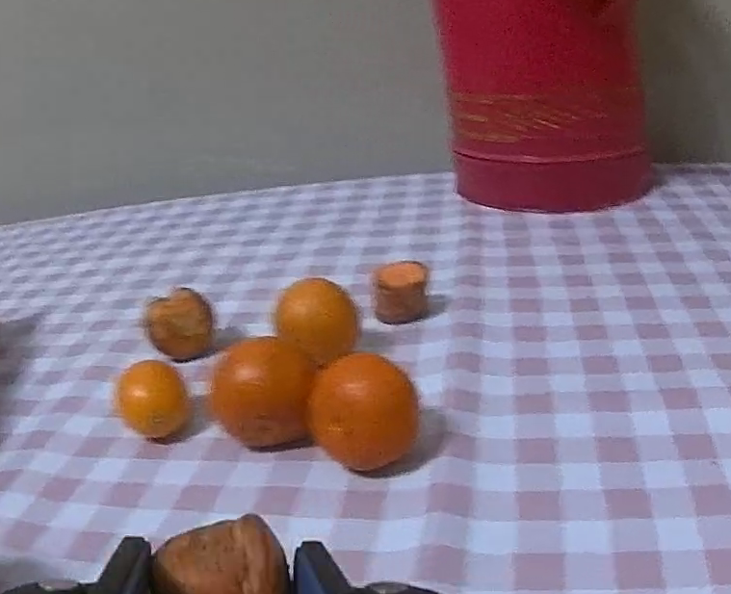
How far off is the point at 450,40 from whoever took this picture?
Options: 0.95 m | 0.48 m
Answer:
0.48 m
How far off is the point at 621,211 from whoever took this picture?
Options: 0.46 m | 0.25 m
Answer:
0.46 m
How far off is the point at 48,36 from whoever took this picture?
Options: 1.19 m | 0.63 m
Answer:
0.63 m
How far off is the point at 50,406 from whoever took this picture?
Options: 0.31 m | 0.17 m
Answer:
0.31 m
How far off is the point at 547,383 from whoever took this picture?
Options: 1.80 m | 0.28 m | 0.52 m | 0.97 m
Answer:
0.28 m
How far off is the point at 349,41 from whoever took this picture?
Options: 1.07 m | 0.59 m | 0.33 m
Answer:
0.59 m
